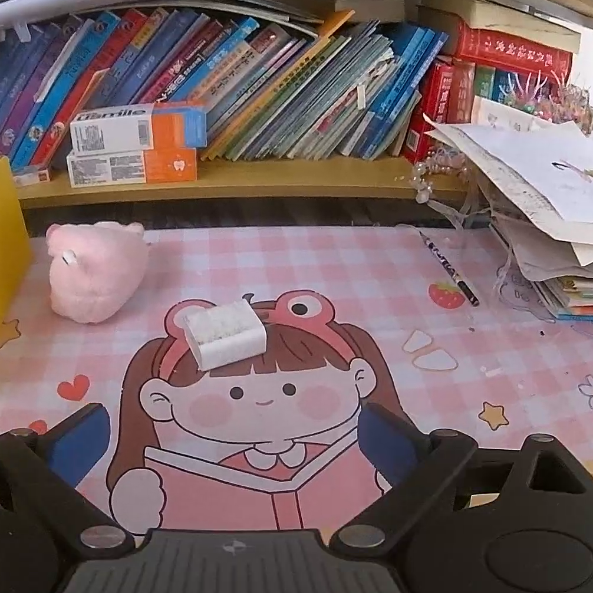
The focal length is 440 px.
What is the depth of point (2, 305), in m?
0.357
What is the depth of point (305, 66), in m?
0.437
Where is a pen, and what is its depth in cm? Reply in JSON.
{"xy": [449, 269], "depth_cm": 40.5}
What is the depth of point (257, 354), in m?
0.328
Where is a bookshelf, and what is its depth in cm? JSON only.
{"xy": [246, 177], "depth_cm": 47.8}
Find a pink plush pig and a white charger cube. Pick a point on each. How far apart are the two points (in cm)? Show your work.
Pink plush pig: pixel (95, 277), depth: about 31.5 cm
White charger cube: pixel (224, 336), depth: about 30.7 cm
Offset in the image plane: about 10.5 cm
Depth offset = 31.5 - 30.7 = 0.8 cm
Straight-line distance = sqrt(offset in the image plane^2 + depth offset^2) = sqrt(10.5^2 + 0.8^2) = 10.5 cm
